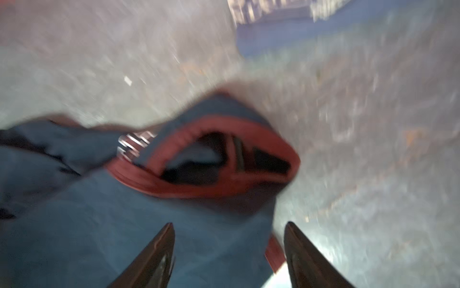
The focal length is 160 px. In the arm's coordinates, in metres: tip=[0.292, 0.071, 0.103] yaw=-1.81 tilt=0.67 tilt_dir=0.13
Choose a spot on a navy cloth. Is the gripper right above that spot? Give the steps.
Navy cloth: at (85, 223)
Spot straight below the gripper: (247, 200)
Error right in the picture: about -0.192 m
Error up in the picture: about -0.028 m
Picture right, in the arm's axes = (cos(yaw), sin(yaw)) = (cos(-1.81), sin(-1.81)) = (-0.237, -0.972)
Picture up, in the arm's axes = (-sin(yaw), cos(yaw)) = (0.972, -0.237)
Move = error right * picture right + error up * picture up = -0.192 * (-0.237, -0.972) + (-0.028) * (0.972, -0.237) = (0.018, 0.193) m
New position = tip + move = (0.292, 0.071) + (0.018, 0.193) = (0.310, 0.264) m
Distance to move = sqrt(0.018^2 + 0.193^2) = 0.194 m
Lined up (within 0.02 m)? 0.194 >= 0.02, so no
